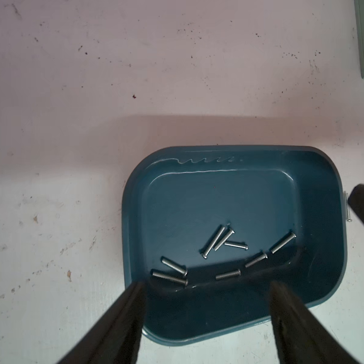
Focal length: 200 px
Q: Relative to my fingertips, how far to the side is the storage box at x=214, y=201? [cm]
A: 1.1 centimetres to the right
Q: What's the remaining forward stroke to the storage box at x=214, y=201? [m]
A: 0.157 metres
